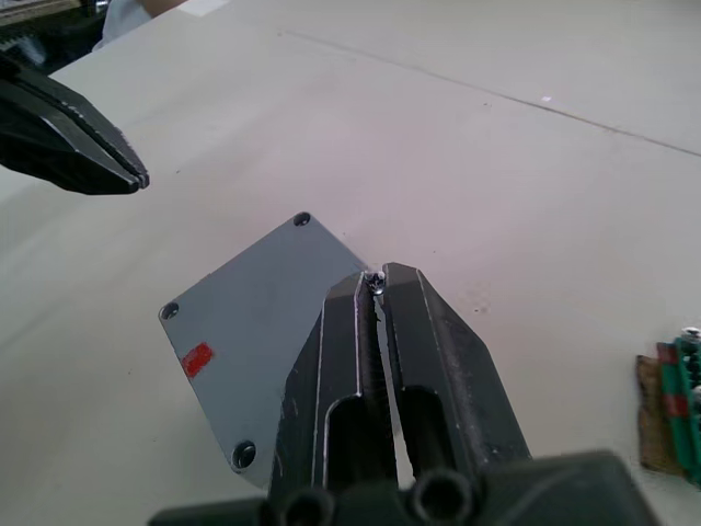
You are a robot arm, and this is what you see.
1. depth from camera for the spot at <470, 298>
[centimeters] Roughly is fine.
19 centimeters
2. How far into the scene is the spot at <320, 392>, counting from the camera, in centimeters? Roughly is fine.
6 centimeters
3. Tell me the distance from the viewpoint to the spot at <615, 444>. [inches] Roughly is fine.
6 inches
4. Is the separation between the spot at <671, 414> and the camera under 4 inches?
no
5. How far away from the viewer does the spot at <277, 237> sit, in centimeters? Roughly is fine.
16 centimeters
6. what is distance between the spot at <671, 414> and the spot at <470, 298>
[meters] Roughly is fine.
0.08 meters
